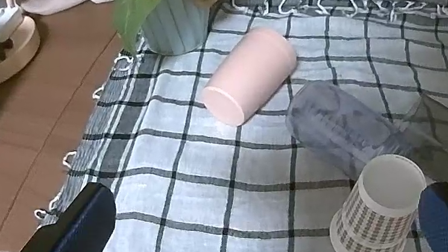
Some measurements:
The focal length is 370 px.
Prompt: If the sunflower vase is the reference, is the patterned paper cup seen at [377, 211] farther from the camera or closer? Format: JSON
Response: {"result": "closer"}

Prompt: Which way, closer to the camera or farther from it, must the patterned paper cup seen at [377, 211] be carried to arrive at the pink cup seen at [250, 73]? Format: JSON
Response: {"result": "farther"}

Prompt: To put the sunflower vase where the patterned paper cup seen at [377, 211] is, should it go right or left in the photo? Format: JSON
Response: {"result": "right"}

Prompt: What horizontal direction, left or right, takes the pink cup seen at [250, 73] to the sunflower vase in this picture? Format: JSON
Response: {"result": "left"}

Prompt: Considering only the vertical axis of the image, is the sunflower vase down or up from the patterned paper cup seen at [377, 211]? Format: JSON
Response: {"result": "up"}

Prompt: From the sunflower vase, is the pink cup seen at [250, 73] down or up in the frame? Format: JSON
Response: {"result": "down"}

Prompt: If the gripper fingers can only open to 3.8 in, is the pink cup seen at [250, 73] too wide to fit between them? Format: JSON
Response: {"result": false}

